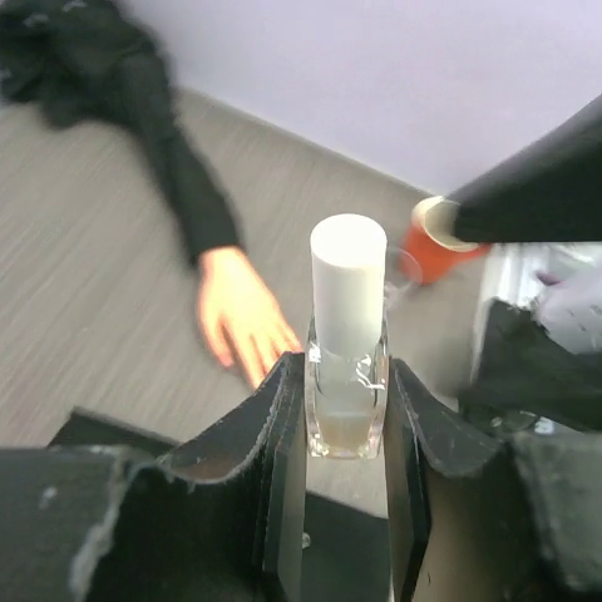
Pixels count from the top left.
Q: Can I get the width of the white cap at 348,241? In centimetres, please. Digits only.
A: 1.5
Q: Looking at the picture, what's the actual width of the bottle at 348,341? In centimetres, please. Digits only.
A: 1.8
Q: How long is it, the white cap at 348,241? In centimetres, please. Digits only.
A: 3.2
